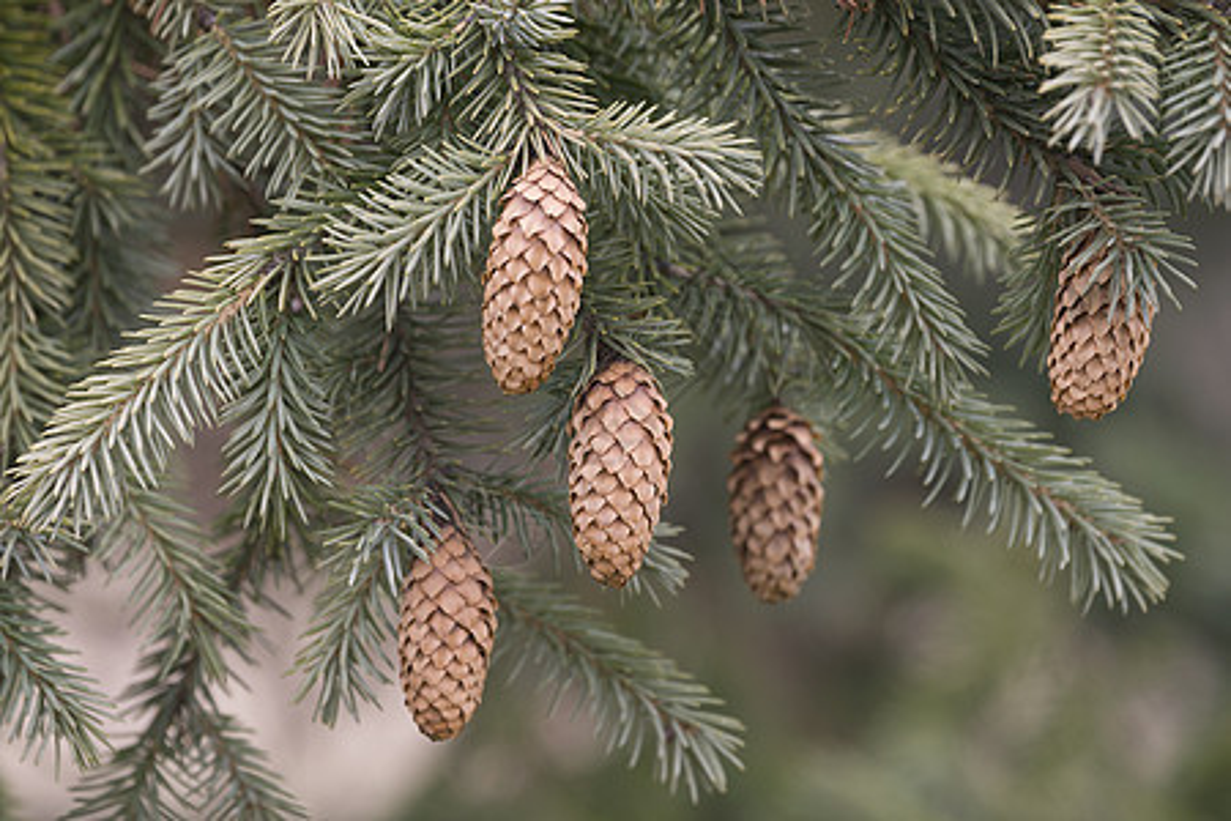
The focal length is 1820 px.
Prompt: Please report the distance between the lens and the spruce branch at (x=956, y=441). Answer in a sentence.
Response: In camera coordinates, the spruce branch at (x=956, y=441) has a depth of 47.6 centimetres.

